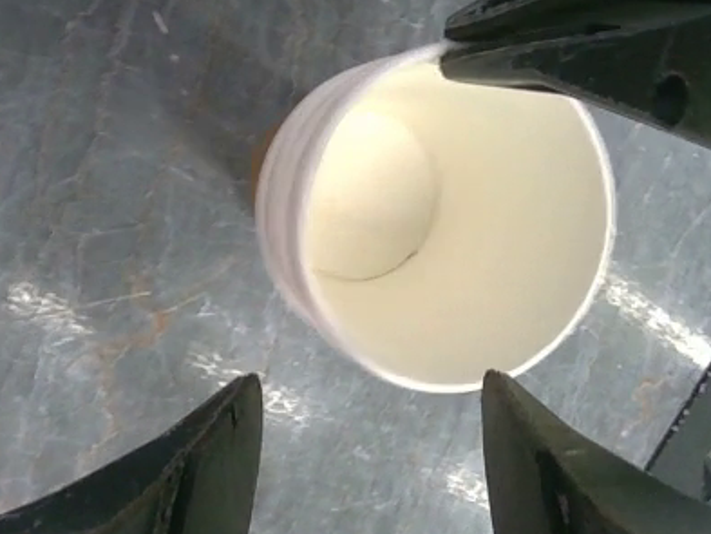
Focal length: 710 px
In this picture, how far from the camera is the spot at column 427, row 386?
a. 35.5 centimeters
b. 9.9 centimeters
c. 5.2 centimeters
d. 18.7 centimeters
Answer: d. 18.7 centimeters
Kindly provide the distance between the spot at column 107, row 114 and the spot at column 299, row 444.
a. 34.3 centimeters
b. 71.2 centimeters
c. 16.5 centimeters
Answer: c. 16.5 centimeters
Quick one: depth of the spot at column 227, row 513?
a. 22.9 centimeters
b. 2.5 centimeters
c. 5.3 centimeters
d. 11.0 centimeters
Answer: d. 11.0 centimeters
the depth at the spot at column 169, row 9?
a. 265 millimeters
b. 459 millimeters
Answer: a. 265 millimeters
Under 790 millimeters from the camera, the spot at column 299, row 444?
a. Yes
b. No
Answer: a. Yes
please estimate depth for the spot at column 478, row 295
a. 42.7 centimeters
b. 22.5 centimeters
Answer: b. 22.5 centimeters
